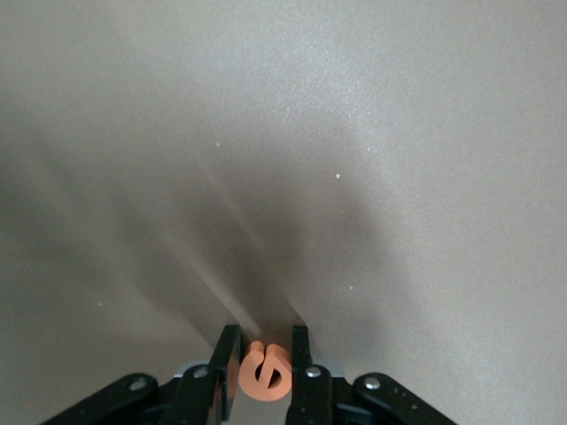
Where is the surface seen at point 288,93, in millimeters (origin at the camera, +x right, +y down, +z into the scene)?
(1, -48, 134)

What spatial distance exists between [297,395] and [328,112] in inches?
3.97

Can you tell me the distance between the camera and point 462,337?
155 millimetres

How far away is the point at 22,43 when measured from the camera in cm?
13.1

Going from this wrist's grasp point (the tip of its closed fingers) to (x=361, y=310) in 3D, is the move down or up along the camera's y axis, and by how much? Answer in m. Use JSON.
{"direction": "up", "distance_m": 0.020}

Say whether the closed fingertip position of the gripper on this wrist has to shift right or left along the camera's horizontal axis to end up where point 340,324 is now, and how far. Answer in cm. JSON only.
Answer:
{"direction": "right", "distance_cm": 3.5}

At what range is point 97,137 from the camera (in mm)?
138

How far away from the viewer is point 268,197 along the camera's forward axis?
0.468 feet

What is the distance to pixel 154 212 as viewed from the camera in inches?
5.69

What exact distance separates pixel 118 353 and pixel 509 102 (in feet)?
0.656

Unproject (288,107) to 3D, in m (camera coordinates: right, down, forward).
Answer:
(0.001, -0.043, 0.135)

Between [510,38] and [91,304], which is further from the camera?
[91,304]

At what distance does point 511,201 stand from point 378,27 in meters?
0.089

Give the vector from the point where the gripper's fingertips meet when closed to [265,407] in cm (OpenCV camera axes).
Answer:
(0.0, 3.0, 0.0)

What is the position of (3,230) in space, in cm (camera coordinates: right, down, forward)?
(-12.2, 0.6, 14.7)

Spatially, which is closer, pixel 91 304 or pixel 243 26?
pixel 243 26

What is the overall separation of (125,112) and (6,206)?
6.7 centimetres

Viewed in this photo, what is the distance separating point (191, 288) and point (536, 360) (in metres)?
0.161

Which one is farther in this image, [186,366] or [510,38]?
[186,366]

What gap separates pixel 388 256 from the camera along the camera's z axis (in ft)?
0.483

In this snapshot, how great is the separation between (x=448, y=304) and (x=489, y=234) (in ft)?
0.115

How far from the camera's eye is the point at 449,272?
14.9cm

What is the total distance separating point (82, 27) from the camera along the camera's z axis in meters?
0.130

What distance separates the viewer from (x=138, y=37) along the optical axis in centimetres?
13.0

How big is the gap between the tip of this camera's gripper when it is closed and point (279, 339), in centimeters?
1.2
